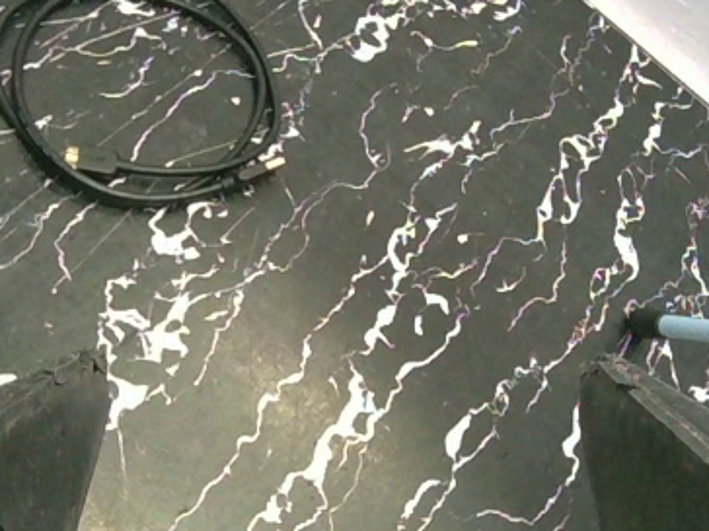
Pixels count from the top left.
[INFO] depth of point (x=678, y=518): 100 millimetres.
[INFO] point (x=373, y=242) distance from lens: 483 millimetres.
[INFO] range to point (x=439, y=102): 548 millimetres.
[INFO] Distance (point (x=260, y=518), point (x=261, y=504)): 6 millimetres.
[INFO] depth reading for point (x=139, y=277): 425 millimetres.
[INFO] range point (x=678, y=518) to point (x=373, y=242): 387 millimetres.
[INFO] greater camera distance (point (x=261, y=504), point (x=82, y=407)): Point (x=261, y=504).
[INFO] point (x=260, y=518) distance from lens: 395 millimetres.
